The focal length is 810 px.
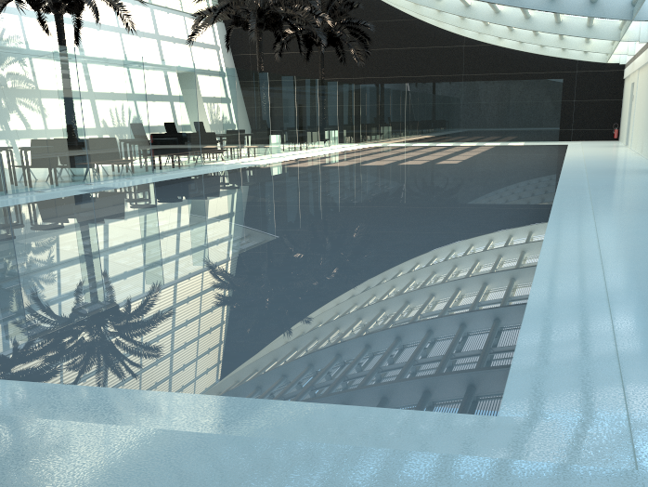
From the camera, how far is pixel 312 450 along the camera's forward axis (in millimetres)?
3116

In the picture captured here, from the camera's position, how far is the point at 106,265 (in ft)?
25.8

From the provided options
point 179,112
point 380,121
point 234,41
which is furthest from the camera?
point 234,41

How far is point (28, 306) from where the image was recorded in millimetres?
6126

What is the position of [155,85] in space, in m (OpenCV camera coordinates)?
(-4.07, -3.70, 20.98)

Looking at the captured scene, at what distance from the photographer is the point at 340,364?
4431 millimetres

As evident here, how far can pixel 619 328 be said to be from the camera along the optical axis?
16.1 ft

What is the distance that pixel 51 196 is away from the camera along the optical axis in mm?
15389

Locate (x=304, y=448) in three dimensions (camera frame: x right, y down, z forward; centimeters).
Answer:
(-8, 80, 314)

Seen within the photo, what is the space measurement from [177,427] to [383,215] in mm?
8280

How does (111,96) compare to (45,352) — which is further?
(111,96)

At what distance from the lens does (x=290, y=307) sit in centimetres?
590

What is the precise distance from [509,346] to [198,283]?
9.92 feet

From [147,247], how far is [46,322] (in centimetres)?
337

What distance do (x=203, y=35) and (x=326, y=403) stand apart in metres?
38.5

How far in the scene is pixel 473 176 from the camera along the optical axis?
61.2ft

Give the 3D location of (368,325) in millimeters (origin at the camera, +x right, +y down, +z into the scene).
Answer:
(288, 529, 5298)

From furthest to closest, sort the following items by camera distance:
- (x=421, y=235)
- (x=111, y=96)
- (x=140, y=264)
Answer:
1. (x=111, y=96)
2. (x=421, y=235)
3. (x=140, y=264)

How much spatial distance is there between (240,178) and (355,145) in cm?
2026

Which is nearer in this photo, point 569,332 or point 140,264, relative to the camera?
point 569,332

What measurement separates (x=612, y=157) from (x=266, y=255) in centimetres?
1866

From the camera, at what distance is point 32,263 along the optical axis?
8.06 meters

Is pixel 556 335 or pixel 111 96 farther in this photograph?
pixel 111 96
